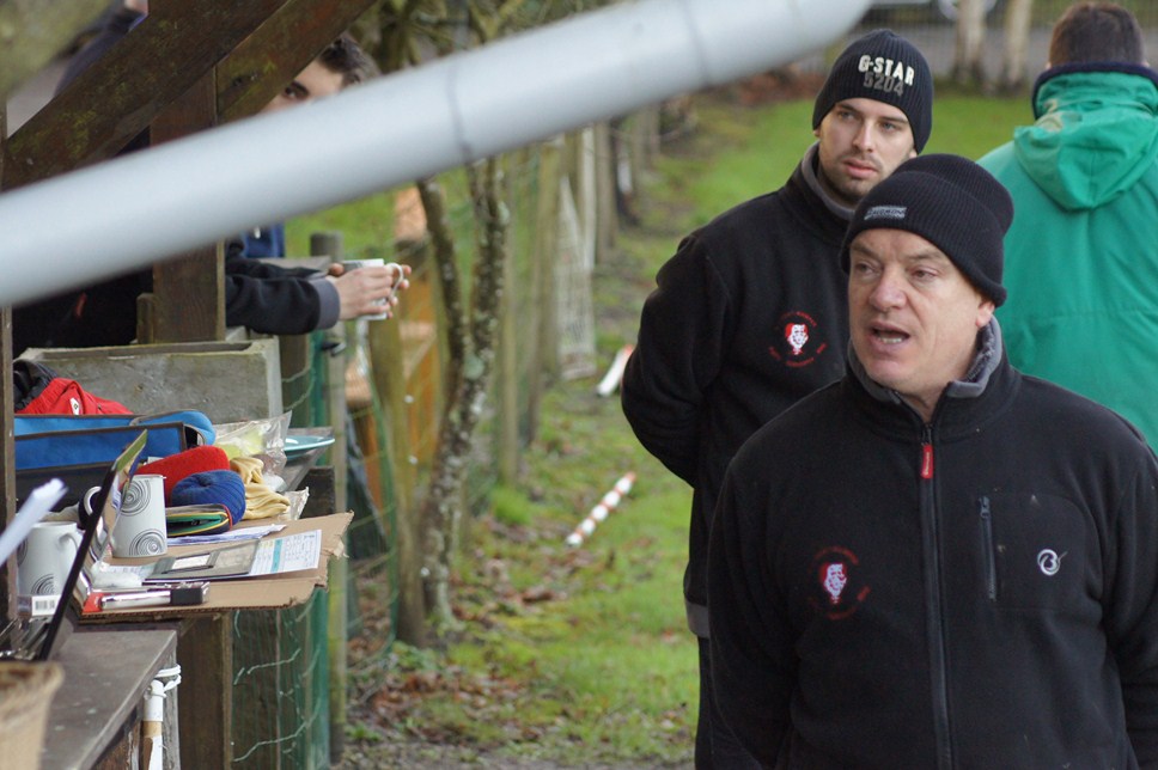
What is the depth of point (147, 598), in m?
5.742
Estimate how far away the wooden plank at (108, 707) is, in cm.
488.3
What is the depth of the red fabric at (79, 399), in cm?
735.9
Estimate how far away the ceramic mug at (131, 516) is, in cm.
621.5
